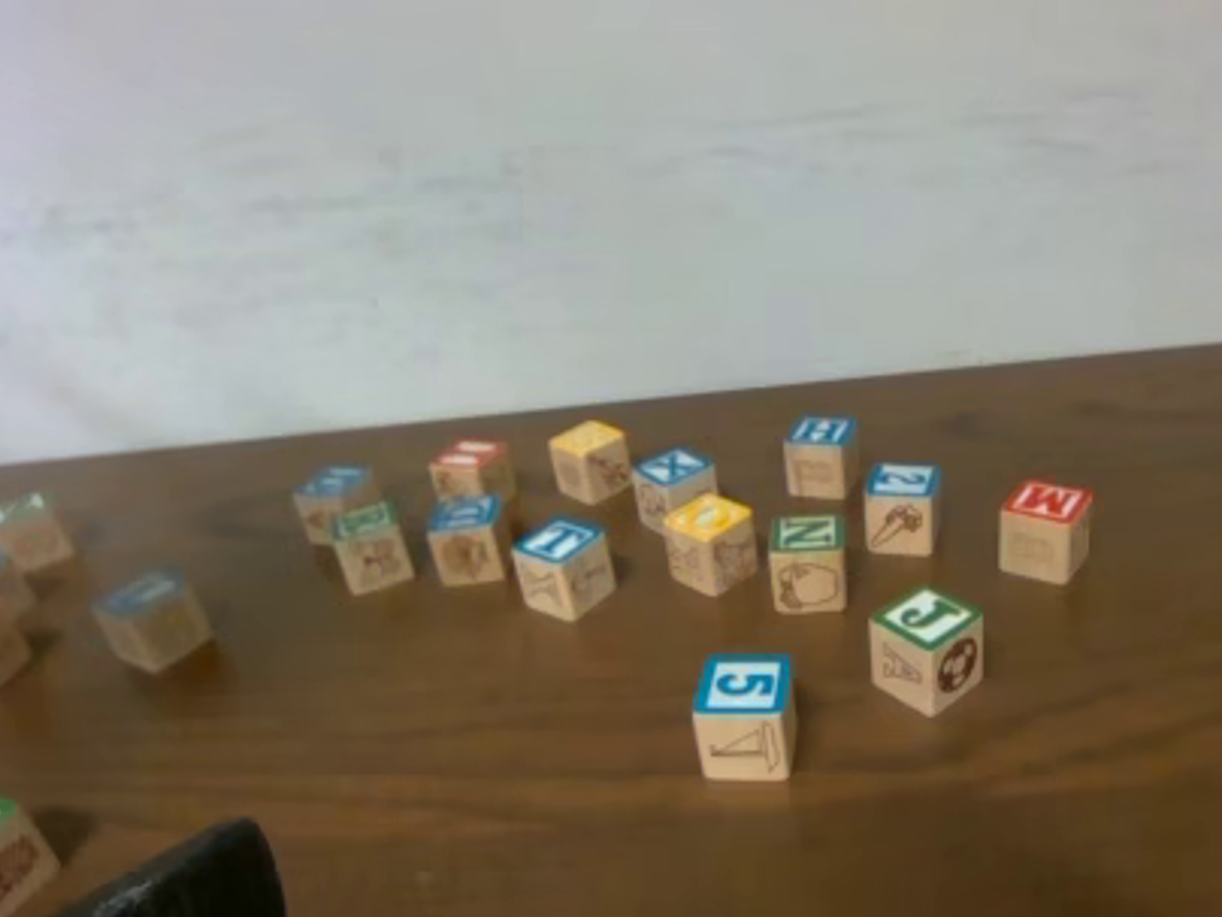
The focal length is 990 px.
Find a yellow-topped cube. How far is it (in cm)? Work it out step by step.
Position in the image: (588, 452)
Edge pixels: (555, 472), (628, 453)
Size in pixels = √((628 − 555)² + (472 − 453)²) = 75 px
Physical size ≈ 3.9 cm
Distance = focal length × physical size ÷ size in pixels = 990 × 3.9 ÷ 75 = 51.5 cm
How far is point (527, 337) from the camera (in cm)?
60.2
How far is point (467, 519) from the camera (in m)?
0.447
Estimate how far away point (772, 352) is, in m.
0.608
